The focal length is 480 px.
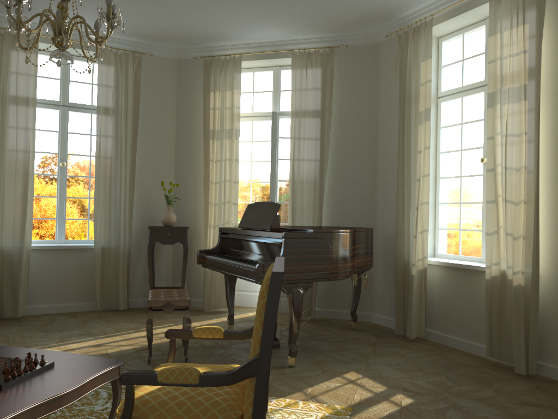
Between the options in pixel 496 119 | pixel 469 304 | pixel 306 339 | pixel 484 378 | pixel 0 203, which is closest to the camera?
pixel 484 378

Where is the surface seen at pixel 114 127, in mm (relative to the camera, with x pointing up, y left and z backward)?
(1073, 2157, -6323)

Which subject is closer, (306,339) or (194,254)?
(306,339)

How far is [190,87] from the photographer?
683 centimetres

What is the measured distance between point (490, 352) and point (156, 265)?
4.37m

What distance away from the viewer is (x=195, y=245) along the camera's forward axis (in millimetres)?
6761

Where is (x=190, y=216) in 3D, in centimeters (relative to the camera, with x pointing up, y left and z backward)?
(-10, 124, -679)

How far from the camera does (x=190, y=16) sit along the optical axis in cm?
564

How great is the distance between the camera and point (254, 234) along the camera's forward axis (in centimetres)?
459

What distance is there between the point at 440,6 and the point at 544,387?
3.80 m

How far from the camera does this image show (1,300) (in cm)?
575

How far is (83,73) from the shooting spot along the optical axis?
6595 millimetres

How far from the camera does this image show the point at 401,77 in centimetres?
542

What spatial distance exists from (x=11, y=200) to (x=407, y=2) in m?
5.05

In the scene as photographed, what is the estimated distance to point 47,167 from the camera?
638 centimetres

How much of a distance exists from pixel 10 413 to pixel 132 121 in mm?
5053

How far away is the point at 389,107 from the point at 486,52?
1.24 metres

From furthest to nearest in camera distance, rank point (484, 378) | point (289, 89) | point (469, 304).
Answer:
point (289, 89)
point (469, 304)
point (484, 378)

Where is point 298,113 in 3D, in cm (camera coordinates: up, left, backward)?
(122, -25, -618)

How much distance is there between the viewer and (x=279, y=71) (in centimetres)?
677

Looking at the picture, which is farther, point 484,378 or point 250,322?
point 250,322

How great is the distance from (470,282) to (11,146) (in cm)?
538

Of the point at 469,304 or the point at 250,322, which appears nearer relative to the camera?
the point at 469,304
